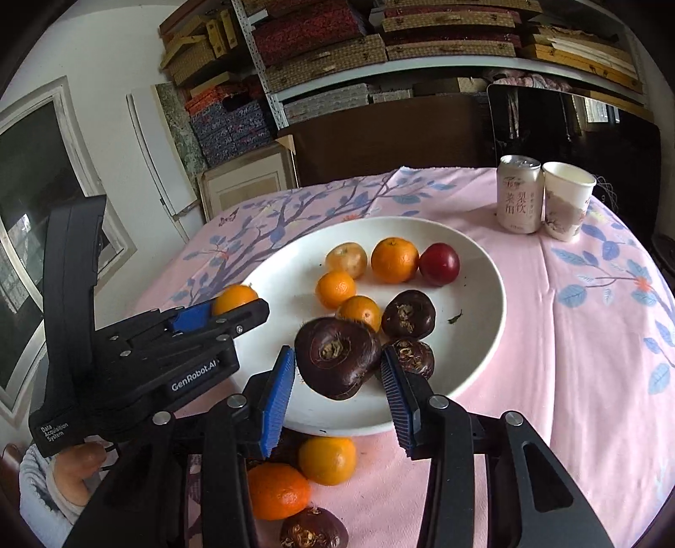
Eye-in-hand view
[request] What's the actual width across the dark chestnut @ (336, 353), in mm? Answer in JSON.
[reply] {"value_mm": 39}
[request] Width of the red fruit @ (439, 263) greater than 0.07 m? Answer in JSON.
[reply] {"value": false}
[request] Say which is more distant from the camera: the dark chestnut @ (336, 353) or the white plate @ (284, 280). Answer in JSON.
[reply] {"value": "white plate"}
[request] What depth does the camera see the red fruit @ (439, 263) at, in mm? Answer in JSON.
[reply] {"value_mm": 216}
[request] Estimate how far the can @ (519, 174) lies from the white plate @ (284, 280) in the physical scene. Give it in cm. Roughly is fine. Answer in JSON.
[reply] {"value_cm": 30}
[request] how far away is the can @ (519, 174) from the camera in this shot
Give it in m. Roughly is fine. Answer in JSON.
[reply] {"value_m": 0.22}
